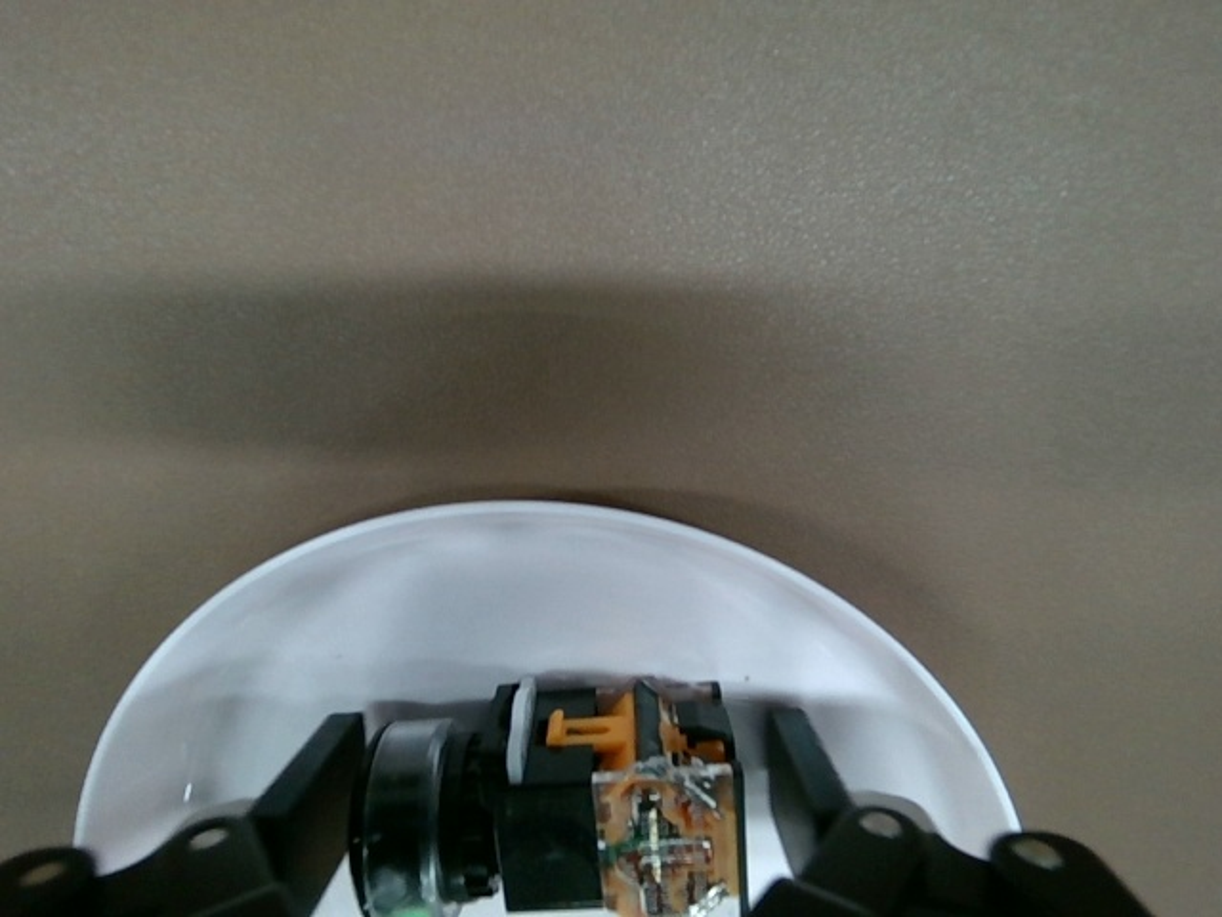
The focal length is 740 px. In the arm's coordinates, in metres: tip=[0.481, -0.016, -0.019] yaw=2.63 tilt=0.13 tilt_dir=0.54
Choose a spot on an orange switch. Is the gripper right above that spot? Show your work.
Orange switch: pixel (594, 805)
Going straight down, the gripper lands at: (566, 730)
Error right in the image ≈ 0.010 m
Error up in the image ≈ 0.013 m, after correcting for the viewing angle (in raw pixels, the point is below the landing spot)
Image right, in the arm's axes = (cos(yaw), sin(yaw)) = (cos(2.63), sin(2.63)) = (-0.872, 0.490)
Image up, in the arm's axes = (-sin(yaw), cos(yaw)) = (-0.490, -0.872)
Move = error right × image right + error up × image up = 0.010 × (-0.872, 0.490) + 0.013 × (-0.490, -0.872) = (-0.015, -0.006) m
Goal = tip + move = (0.481, -0.016) + (-0.015, -0.006) = (0.466, -0.022) m
Distance to move = √((-0.015)² + (-0.006)²) = 0.016 m
Lined up (within 0.02 m)? 0.016 < 0.02, so yes
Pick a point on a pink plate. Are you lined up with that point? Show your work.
Pink plate: pixel (575, 575)
Going straight down, the gripper lands at: (566, 730)
Error right in the image ≈ 0.005 m
Error up in the image ≈ 0.045 m
Image right, in the arm's axes = (cos(yaw), sin(yaw)) = (cos(2.63), sin(2.63)) = (-0.872, 0.490)
Image up, in the arm's axes = (-sin(yaw), cos(yaw)) = (-0.490, -0.872)
Move = error right × image right + error up × image up = 0.005 × (-0.872, 0.490) + 0.045 × (-0.490, -0.872) = (-0.026, -0.037) m
Goal = tip + move = (0.481, -0.016) + (-0.026, -0.037) = (0.455, -0.053) m
Distance to move = √((-0.026)² + (-0.037)²) = 0.045 m
Lined up (within 0.02 m)? 0.045 ≥ 0.02, so no
